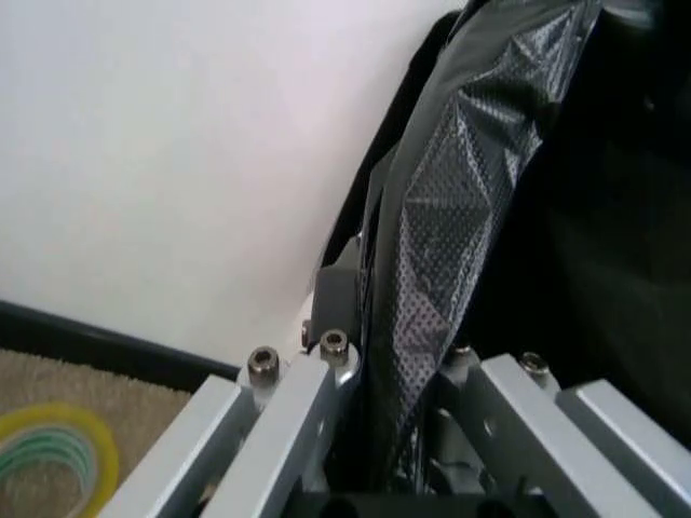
- How far off is point (311, 93) from whoever took this picture?
a. 64.2 centimetres b. 36.3 centimetres c. 113.5 centimetres
- b
- How far off is point (311, 444) from whoever took this picture?
a. 3.5 centimetres b. 16.5 centimetres c. 7.6 centimetres d. 1.6 centimetres
- c
- How far off is point (99, 343) from whoever took this picture?
a. 41.9 centimetres b. 117.5 centimetres c. 70.1 centimetres
- a
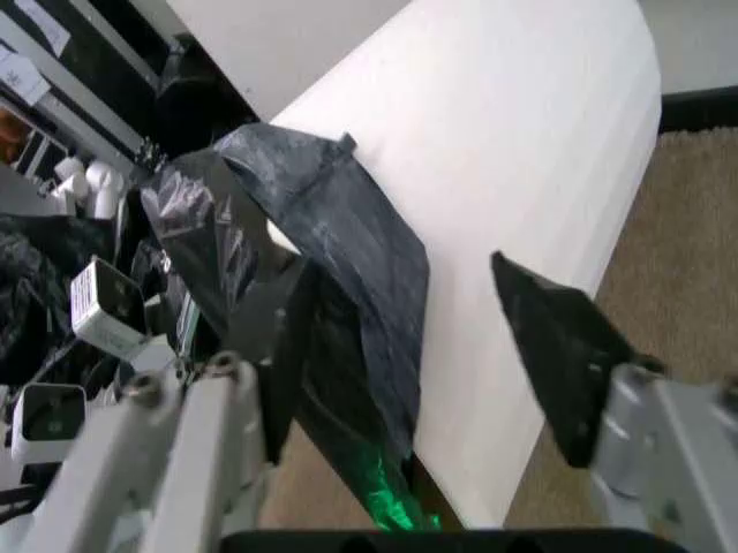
- How far off is point (663, 330) from whoever took this picture?
a. 20.6 centimetres b. 43.3 centimetres c. 62.7 centimetres d. 29.9 centimetres
- b
- How far off is point (260, 165) from whoever took this picture?
a. 14.5 centimetres b. 7.8 centimetres
- a
- How far off is point (306, 510) from whoever took this picture?
a. 100.9 centimetres b. 61.4 centimetres
- b
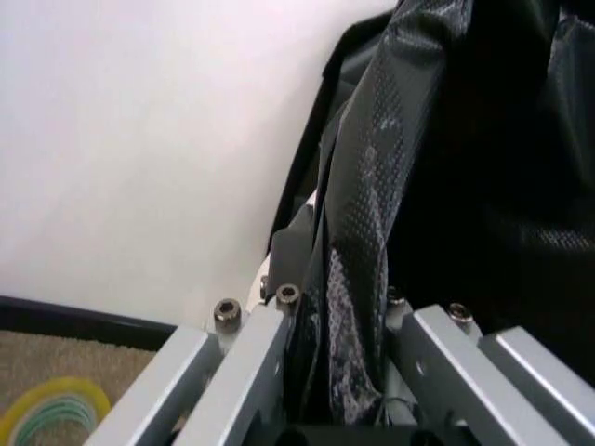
- How far off is point (29, 167) from whoever took this picture?
a. 146.9 centimetres b. 71.7 centimetres c. 35.0 centimetres d. 17.1 centimetres
- c
- How far off is the tape roll at (51, 409) from whoever took this picture?
a. 66.8 centimetres b. 38.7 centimetres
- b
- How far off is point (348, 59) from whoever took this picture?
a. 66.9 centimetres b. 16.0 centimetres c. 32.7 centimetres
- c
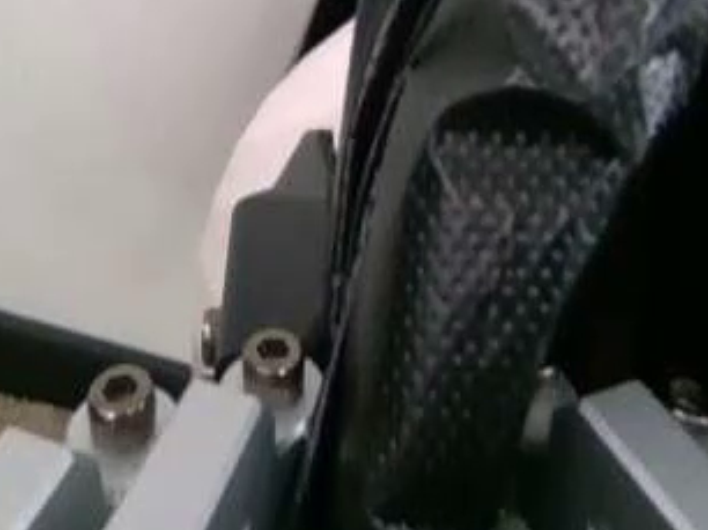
- How far off is point (77, 21) from whoever took this picture?
a. 38.9 centimetres b. 57.7 centimetres
- a
- How far off is point (45, 318) from whoever took this picture?
a. 30.9 centimetres b. 48.0 centimetres
- b
- How far off is point (5, 133) from whoever took this picture?
a. 40.8 centimetres b. 98.3 centimetres c. 63.3 centimetres
- a
